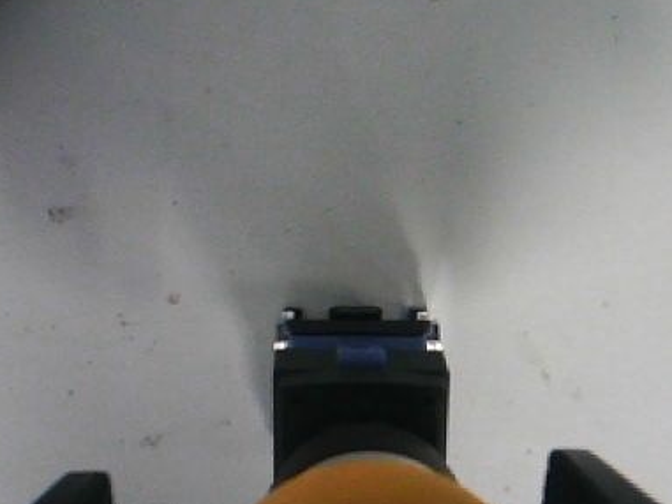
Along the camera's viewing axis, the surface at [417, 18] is 16.3 centimetres out.
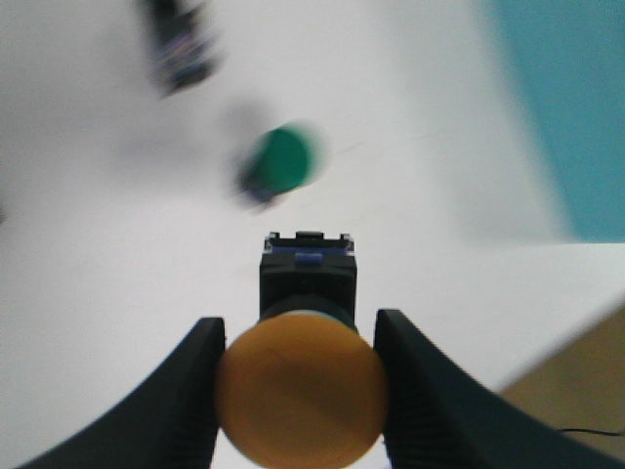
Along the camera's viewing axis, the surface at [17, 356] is 28.6 centimetres out.
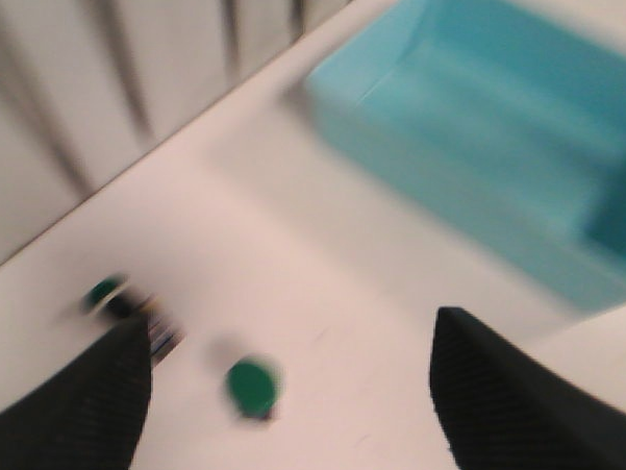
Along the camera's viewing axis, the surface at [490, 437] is 8.7 centimetres out.
